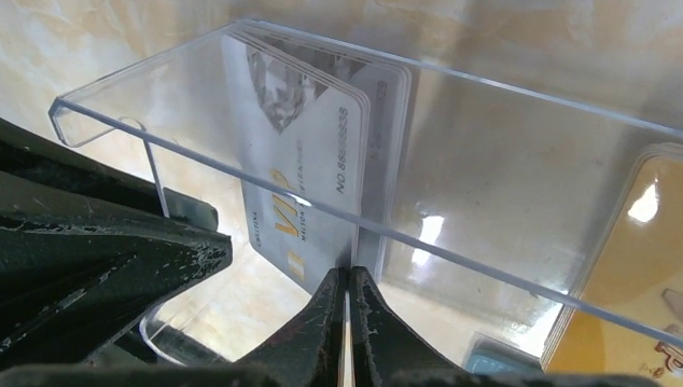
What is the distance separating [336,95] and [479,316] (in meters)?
0.103

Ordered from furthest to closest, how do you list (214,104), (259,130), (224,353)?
(224,353)
(214,104)
(259,130)

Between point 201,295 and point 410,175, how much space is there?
0.533ft

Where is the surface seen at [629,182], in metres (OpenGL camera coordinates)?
(0.073, 0.003, -0.114)

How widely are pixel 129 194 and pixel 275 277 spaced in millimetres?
90

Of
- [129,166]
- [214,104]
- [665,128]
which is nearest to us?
[665,128]

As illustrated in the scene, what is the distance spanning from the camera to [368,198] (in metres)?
0.130

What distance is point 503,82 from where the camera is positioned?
0.379ft

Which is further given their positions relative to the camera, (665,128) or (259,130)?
(259,130)

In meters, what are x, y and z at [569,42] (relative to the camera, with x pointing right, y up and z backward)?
(0.052, 0.034, -0.104)

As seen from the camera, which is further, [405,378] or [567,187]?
[567,187]

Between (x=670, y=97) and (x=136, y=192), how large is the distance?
141 mm

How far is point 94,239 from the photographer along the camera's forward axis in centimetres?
11.6

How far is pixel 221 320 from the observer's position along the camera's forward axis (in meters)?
0.266

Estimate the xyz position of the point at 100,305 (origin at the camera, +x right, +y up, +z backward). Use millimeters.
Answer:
(-67, -31, -130)

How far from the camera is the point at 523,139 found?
4.77 inches

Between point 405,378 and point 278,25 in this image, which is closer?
point 405,378

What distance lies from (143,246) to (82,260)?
0.60 inches

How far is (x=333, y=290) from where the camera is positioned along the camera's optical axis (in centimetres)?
11.5

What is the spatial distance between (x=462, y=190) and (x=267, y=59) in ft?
0.220

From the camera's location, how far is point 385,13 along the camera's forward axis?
0.120 metres

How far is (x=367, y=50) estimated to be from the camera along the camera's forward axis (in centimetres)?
12.8

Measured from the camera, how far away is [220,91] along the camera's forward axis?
16.2 cm
